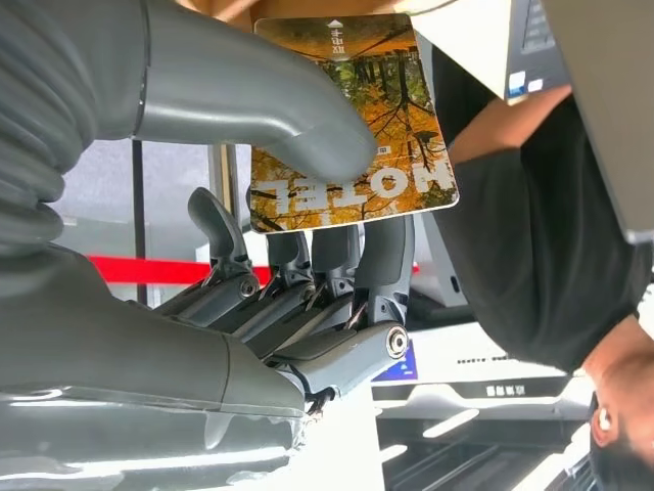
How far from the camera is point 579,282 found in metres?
0.602

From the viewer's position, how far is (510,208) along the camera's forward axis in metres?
0.606

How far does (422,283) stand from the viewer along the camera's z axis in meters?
1.204

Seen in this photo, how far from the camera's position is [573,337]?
61.9 cm

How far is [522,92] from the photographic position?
495 millimetres

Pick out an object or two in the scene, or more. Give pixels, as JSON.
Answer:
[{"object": "card", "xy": [404, 128]}]

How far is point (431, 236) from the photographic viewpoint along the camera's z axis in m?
1.142

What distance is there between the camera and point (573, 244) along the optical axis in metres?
0.588

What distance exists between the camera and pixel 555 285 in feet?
1.987
